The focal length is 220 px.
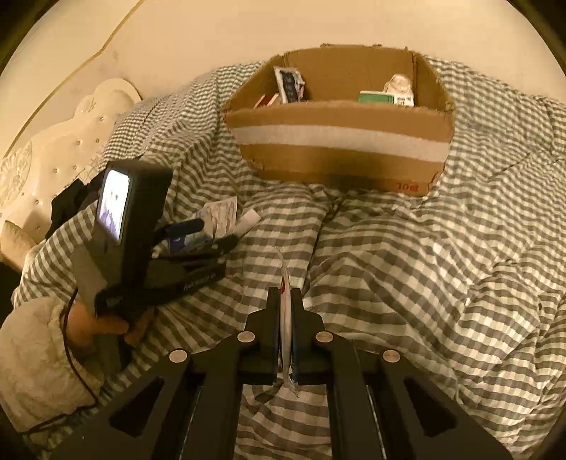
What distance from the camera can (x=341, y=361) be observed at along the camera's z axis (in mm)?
63

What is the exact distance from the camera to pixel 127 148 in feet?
2.025

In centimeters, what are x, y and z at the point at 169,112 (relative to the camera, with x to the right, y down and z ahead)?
(-35.7, -39.7, 55.1)

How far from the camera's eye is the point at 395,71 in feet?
0.898

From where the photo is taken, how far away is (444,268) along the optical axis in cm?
17.7

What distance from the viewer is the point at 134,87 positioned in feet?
2.260

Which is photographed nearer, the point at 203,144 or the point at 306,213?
the point at 306,213

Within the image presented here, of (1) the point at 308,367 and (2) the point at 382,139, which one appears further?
(2) the point at 382,139

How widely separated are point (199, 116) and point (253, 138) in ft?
1.032

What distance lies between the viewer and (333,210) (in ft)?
0.887

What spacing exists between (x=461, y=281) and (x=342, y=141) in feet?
0.660

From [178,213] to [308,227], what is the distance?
217mm

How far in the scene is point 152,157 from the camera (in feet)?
1.214

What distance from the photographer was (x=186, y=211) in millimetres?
335

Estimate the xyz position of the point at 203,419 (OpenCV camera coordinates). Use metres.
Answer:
(-0.020, 0.045, 0.038)

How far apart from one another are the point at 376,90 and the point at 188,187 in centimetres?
39.4

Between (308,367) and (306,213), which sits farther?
(306,213)
